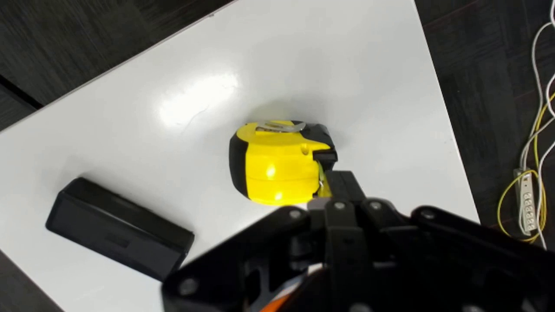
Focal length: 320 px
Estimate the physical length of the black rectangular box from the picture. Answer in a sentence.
The object referred to as the black rectangular box is roughly 0.119 m long.
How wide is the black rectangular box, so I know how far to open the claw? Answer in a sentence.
A grasp on the black rectangular box requires a jaw opening of about 0.053 m.
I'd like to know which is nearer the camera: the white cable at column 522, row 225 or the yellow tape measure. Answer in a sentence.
In the comparison between the white cable at column 522, row 225 and the yellow tape measure, the closer to the camera is the yellow tape measure.
